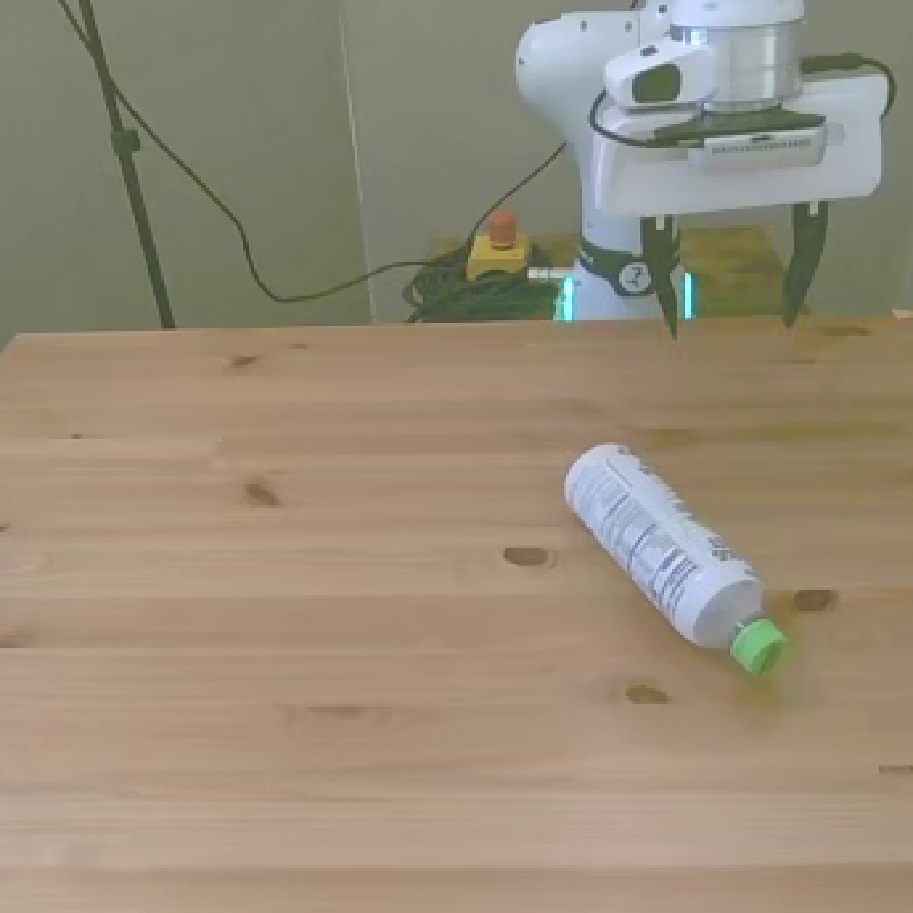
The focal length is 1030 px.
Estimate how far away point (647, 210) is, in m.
0.716
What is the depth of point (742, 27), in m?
0.636
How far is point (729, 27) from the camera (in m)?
0.638
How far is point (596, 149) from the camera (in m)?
0.699
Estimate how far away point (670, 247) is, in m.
0.735
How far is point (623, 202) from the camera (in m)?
0.713
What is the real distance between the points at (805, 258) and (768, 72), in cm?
14.8
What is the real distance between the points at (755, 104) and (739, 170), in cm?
5.6
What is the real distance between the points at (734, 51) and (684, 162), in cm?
8.3
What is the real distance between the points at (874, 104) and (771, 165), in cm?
7.5
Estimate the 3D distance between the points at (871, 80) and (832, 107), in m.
0.035
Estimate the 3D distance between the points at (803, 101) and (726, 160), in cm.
6.0
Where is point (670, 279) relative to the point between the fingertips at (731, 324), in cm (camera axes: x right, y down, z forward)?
-5.1, -3.0, -2.8
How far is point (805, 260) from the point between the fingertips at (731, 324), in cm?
7.1
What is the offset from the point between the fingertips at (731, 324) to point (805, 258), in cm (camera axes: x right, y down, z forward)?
4.4, -4.5, -3.5
